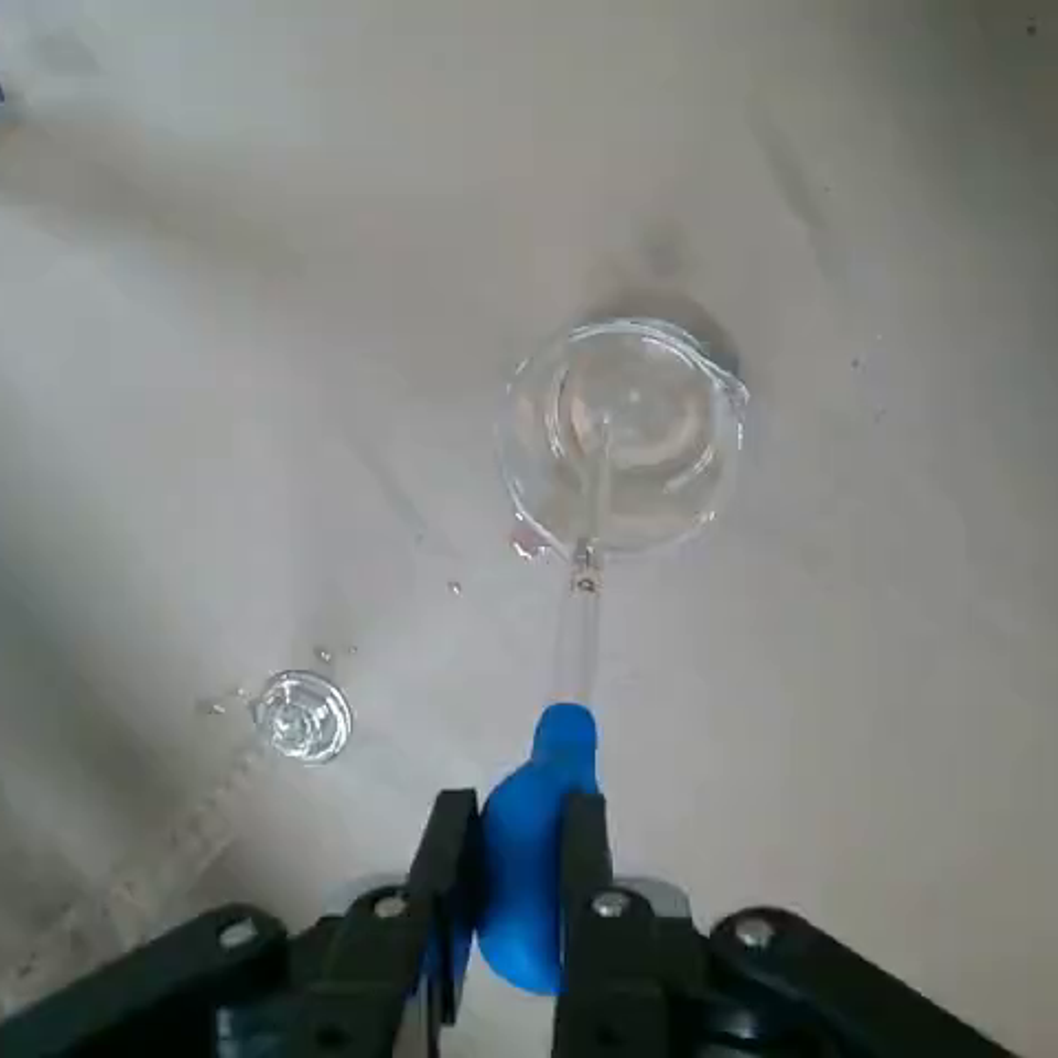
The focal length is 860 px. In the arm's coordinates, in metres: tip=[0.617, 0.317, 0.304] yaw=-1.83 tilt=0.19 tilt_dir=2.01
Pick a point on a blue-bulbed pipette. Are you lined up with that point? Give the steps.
Blue-bulbed pipette: pixel (521, 862)
Where the gripper would land: (524, 831)
Error right in the image ≈ 0.003 m
Error up in the image ≈ 0.005 m, ignoring height (the point only appears below the landing spot because of the viewpoint)
Image right, in the arm's axes = (cos(yaw), sin(yaw)) = (cos(-1.83), sin(-1.83)) = (-0.256, -0.967)
Image up, in the arm's axes = (-sin(yaw), cos(yaw)) = (0.967, -0.256)
Move = error right × image right + error up × image up = 0.003 × (-0.256, -0.967) + 0.005 × (0.967, -0.256) = (0.004, -0.004) m
Goal = tip + move = (0.617, 0.317) + (0.004, -0.004) = (0.621, 0.313) m
Distance to move = √(0.004² + (-0.004)²) = 0.006 m
Lined up (within 0.02 m)? 0.006 < 0.02, so yes
